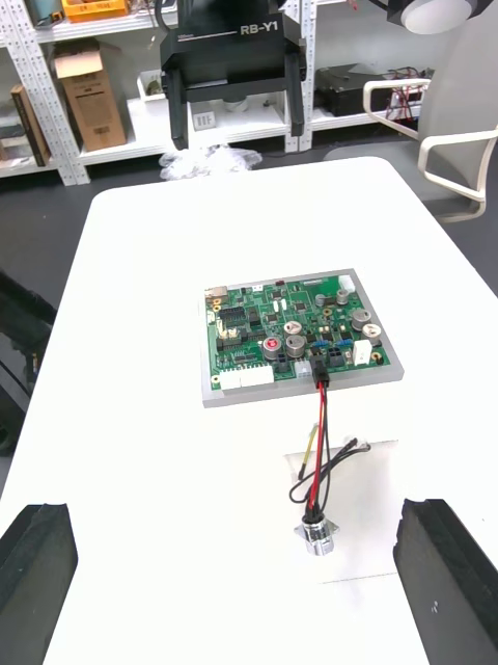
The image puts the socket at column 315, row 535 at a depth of 41.6 cm.
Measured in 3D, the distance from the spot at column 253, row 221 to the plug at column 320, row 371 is 55.6 cm.
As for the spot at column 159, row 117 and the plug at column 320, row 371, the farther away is the spot at column 159, row 117.
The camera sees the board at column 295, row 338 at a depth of 41.6 cm.
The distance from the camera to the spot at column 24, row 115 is 219.9 cm.
